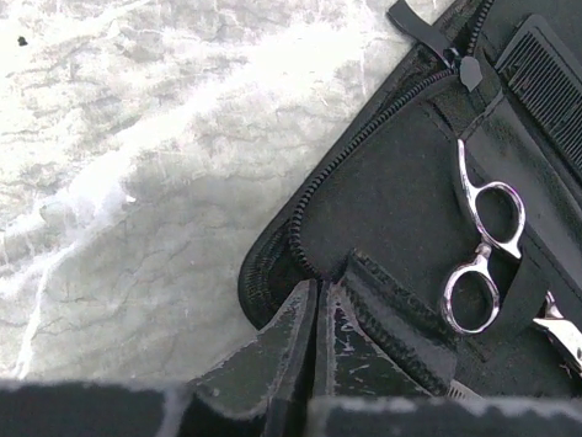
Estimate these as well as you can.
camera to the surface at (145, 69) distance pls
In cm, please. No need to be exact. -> 15
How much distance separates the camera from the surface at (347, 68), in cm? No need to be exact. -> 17
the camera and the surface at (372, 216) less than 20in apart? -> yes
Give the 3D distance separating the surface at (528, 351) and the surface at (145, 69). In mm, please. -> 162
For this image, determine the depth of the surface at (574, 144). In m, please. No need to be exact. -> 0.21
